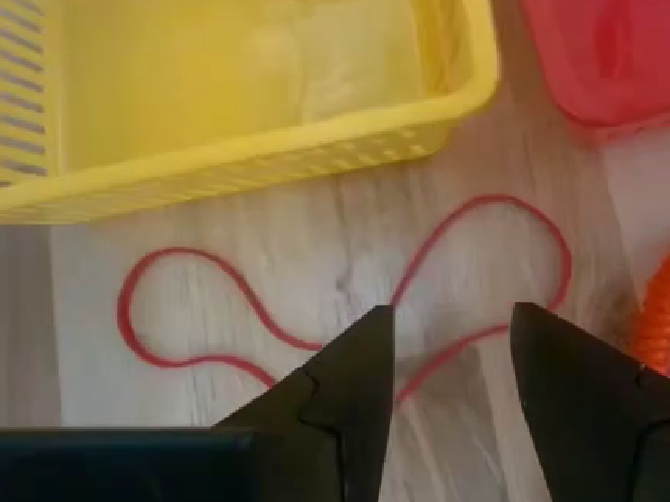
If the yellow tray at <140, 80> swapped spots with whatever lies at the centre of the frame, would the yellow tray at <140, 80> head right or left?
Right
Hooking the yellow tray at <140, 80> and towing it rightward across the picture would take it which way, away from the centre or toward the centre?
Toward the centre
